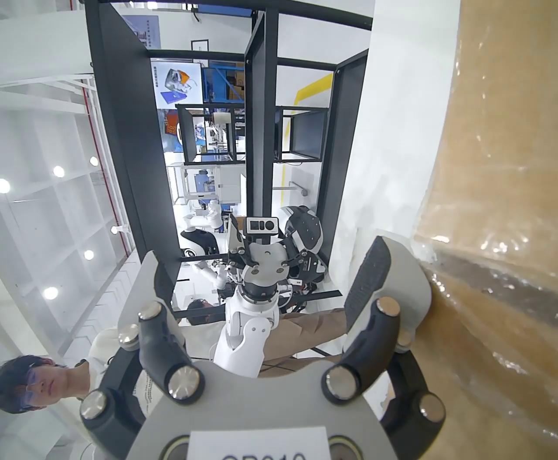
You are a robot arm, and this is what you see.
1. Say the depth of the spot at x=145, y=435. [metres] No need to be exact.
The camera is 0.05 metres from the spot at x=145, y=435.
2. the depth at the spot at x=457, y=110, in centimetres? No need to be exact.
Depth: 7 centimetres.
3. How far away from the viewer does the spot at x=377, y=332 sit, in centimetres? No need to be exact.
The depth is 7 centimetres.
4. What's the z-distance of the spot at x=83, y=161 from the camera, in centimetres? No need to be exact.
It's roughly 406 centimetres from the lens.
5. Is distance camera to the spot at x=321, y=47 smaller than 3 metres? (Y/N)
Y
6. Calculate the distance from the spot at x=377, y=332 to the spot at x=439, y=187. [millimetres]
My estimate is 63 millimetres.
